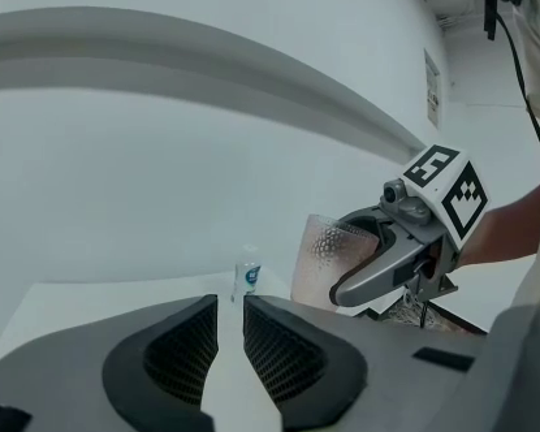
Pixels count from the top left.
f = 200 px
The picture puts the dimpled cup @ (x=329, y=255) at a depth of 18.3 cm.
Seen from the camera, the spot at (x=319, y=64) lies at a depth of 54.5 cm.
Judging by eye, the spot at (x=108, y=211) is 45.3 cm from the camera.
